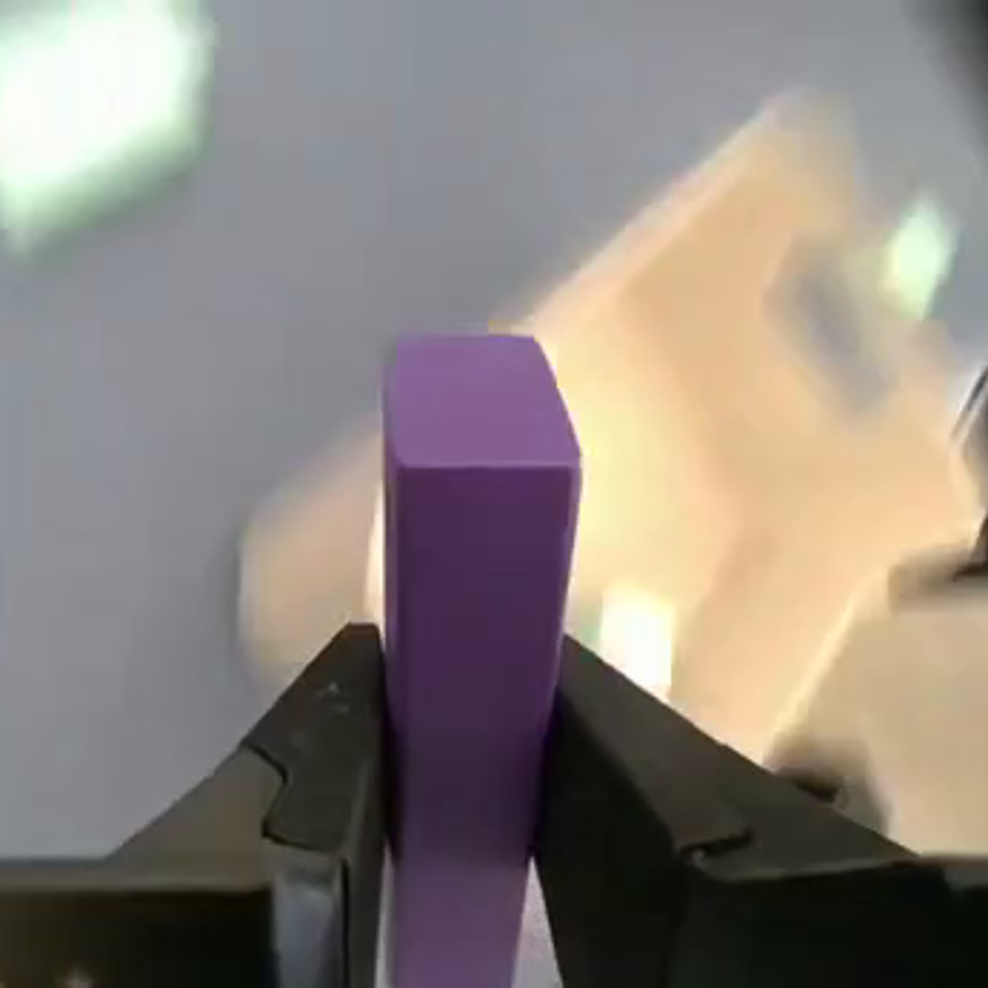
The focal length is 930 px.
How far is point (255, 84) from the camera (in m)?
0.249
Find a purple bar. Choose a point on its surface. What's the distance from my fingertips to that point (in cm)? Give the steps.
Where the fingertips would meet: pixel (444, 684), depth ~ 11.0 cm
Purple bar: pixel (481, 452), depth ~ 7.2 cm
Ahead = object depth - fingertip depth = 7.2 - 11.0 = -3.8 cm
Right of the fingertips ~ -0.1 cm
Down from the fingertips ~ -2.5 cm
Distance = sqrt(ahead**2 + right**2 + down**2) = sqrt((-3.8)**2 + (-0.1)**2 + (-2.5)**2) = 4.5 cm
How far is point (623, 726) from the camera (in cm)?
7.8
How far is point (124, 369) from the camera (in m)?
0.224
